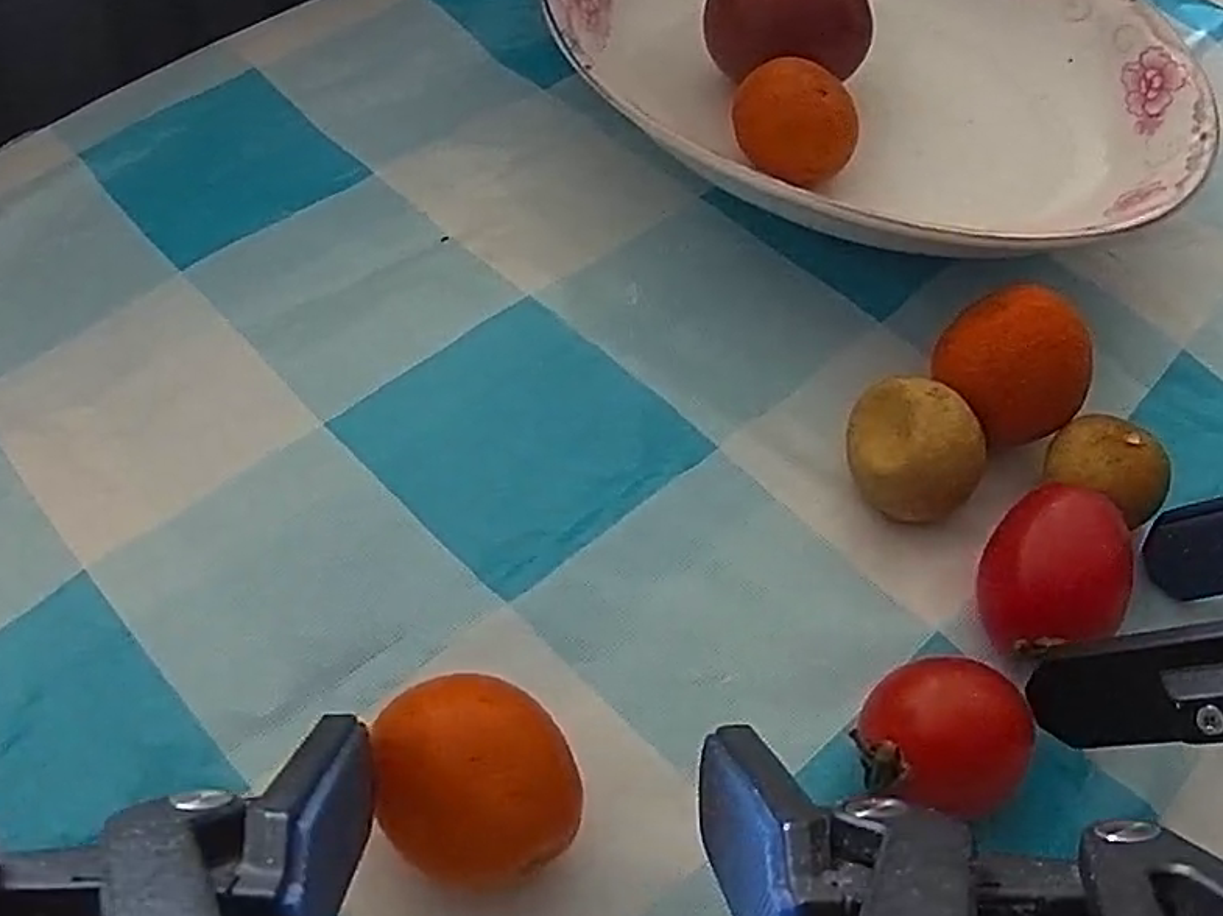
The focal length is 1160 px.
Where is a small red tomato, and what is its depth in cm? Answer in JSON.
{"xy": [948, 729], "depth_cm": 16.9}
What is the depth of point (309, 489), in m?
0.219
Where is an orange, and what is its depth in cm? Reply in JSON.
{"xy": [471, 764], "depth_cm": 14.5}
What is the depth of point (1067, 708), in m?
0.178
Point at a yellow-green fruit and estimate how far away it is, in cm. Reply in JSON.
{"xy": [913, 433], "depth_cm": 20.8}
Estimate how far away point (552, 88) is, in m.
0.300
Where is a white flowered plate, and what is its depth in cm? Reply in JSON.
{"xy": [1035, 103], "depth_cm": 29.4}
